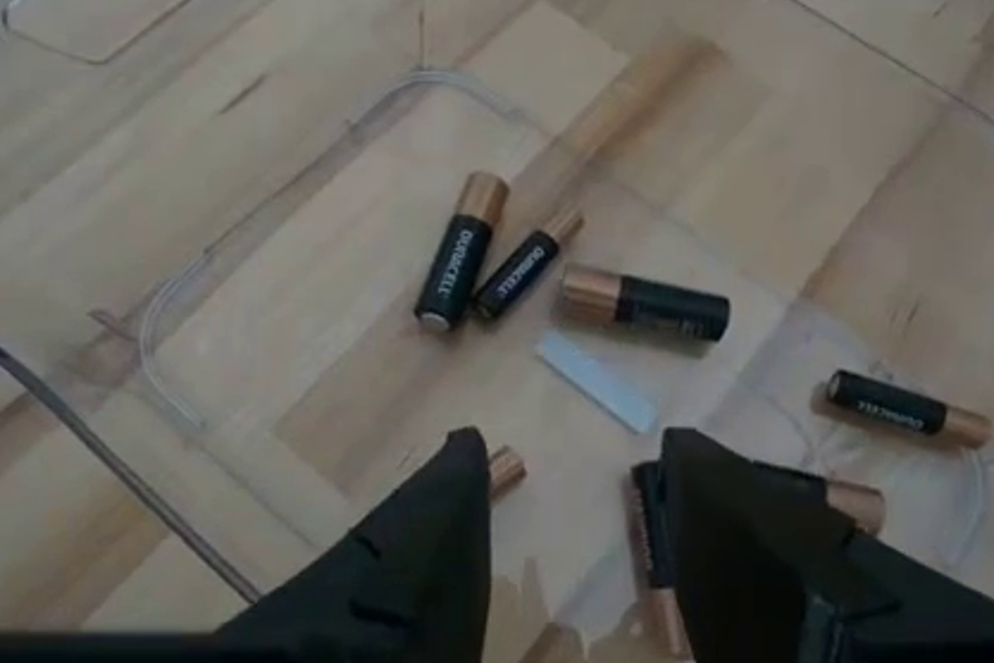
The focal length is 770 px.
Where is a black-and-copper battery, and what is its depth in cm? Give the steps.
Pixel: (442, 306)
Edge pixels: (431, 330), (493, 175)
Size in pixels = √((493 - 431)² + (330 - 175)²) = 167 px
Real size ≈ 5.1 cm
Distance from the camera = focal length × real size / size in pixels = 770 × 5.1 / 167 = 23.5 cm
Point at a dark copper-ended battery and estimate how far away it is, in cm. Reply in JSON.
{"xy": [525, 265], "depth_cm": 23.0}
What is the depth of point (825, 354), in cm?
23.6
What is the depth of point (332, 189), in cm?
24.8
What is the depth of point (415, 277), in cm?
23.9
